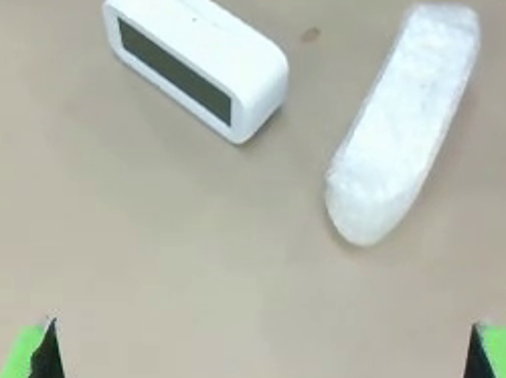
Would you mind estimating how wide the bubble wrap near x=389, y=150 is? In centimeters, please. 5.3 cm or so.
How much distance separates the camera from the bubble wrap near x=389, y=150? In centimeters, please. It's 43.3 cm away.
